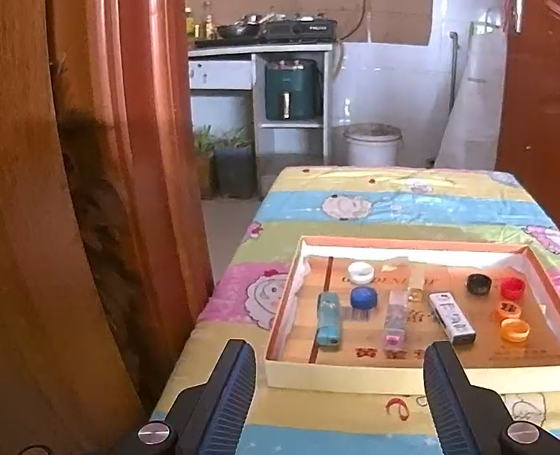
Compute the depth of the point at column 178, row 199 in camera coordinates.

Around 0.424 metres

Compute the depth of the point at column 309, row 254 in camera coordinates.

Around 0.548 metres

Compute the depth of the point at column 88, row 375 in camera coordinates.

Around 0.280 metres

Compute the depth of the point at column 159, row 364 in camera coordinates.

Around 0.403 metres

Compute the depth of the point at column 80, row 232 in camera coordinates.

Around 0.284 metres

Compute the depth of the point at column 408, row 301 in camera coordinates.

Around 0.455 metres

